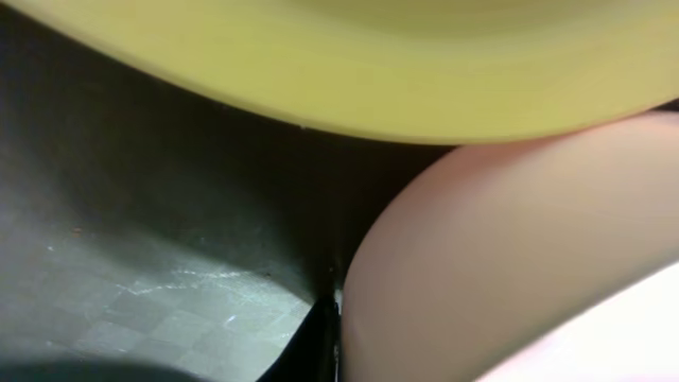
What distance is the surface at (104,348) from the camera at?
0.087 m
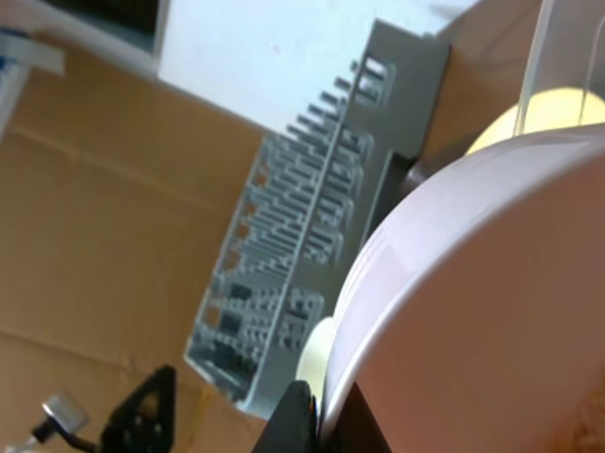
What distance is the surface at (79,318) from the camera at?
1.057 m
